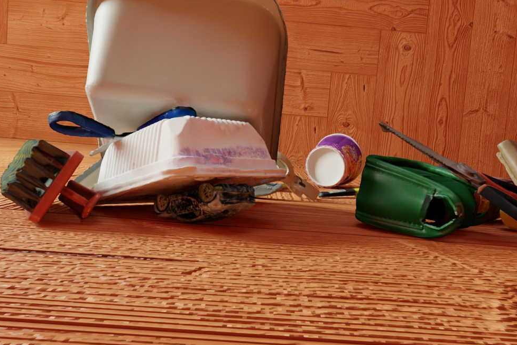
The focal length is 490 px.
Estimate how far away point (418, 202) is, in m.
0.470
